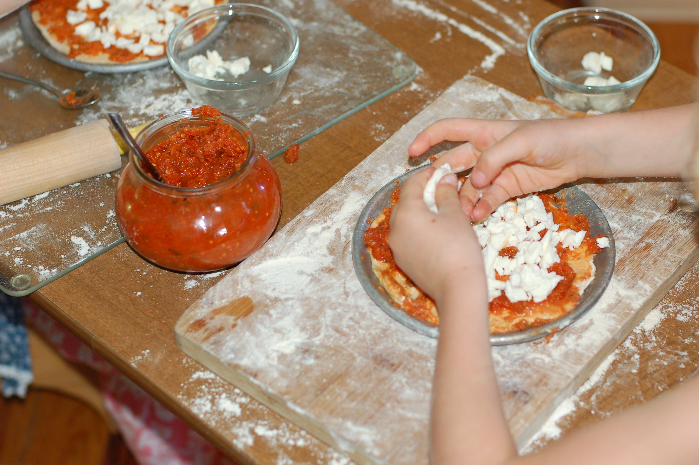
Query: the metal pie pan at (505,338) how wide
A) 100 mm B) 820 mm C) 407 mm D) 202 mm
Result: D
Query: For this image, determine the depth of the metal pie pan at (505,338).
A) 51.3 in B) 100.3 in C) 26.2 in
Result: C
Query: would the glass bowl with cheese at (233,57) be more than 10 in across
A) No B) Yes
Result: A
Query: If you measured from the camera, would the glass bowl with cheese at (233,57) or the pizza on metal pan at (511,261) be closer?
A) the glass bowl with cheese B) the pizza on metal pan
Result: B
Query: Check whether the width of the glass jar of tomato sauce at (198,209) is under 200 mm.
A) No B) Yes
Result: B
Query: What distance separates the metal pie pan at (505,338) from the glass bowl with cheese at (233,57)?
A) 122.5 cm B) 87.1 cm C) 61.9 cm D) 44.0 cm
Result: D
